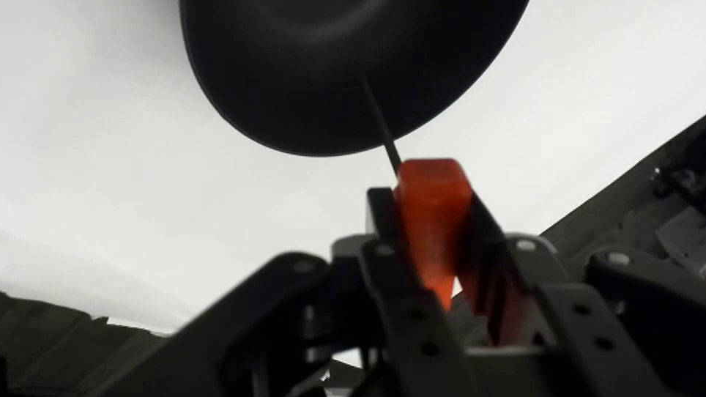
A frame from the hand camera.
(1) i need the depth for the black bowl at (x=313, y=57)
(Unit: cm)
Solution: About 31.0 centimetres.
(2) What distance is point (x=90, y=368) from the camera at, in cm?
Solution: About 189.1 centimetres.
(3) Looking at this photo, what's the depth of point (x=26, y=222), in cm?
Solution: About 34.2 centimetres.
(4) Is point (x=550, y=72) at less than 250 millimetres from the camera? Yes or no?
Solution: No.
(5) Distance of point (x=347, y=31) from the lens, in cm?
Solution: About 31.4 centimetres.
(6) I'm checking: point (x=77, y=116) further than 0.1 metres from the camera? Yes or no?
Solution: Yes.
